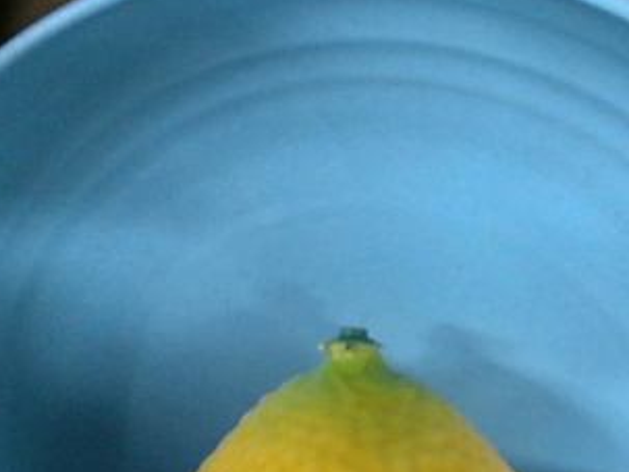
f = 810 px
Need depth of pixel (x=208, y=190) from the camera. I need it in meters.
0.15 metres.
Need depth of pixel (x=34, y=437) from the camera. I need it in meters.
0.17 metres.
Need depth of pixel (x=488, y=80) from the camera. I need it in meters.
0.13 metres.
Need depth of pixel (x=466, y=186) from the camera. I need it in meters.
0.14 metres.
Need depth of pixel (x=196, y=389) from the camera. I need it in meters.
0.16 metres.
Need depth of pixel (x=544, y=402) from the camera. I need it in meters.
0.14 metres.
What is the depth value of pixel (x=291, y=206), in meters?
0.15 metres.
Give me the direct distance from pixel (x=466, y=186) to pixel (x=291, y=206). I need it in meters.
0.03 metres.
